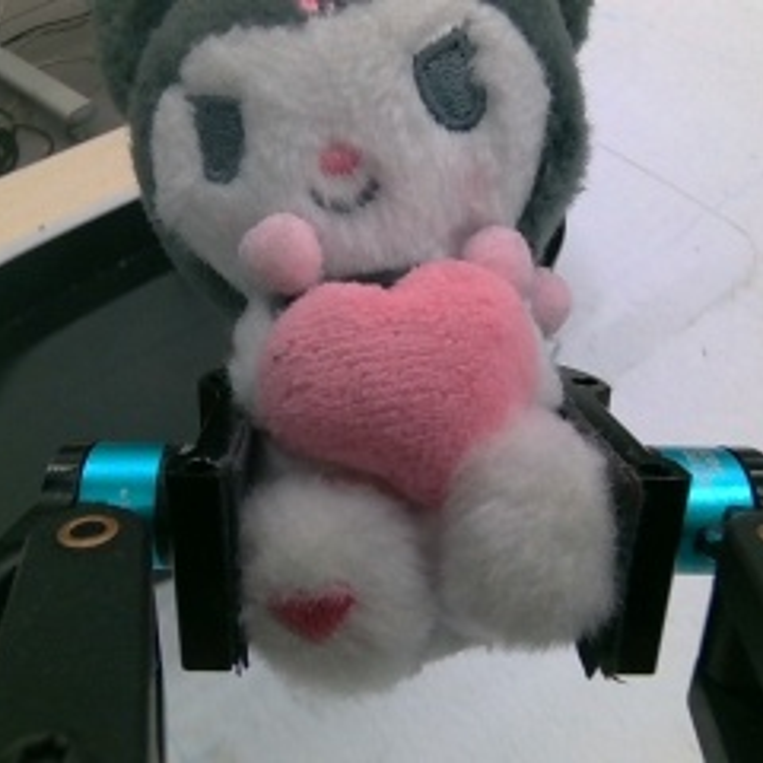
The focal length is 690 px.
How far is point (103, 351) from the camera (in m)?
0.301
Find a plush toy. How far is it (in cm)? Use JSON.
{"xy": [360, 131], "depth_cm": 7.9}
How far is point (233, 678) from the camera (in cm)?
22.0
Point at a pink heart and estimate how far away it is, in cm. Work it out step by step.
Location: (398, 367)
Edge pixels: (282, 315), (510, 412)
Span in the image = √((510 - 282)² + (412 - 315)²) = 248 px
True span ≈ 2.7 cm
Depth = focal length · true span / span in the image = 690 · 2.7 / 248 = 7.5 cm
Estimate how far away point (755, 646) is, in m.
0.062
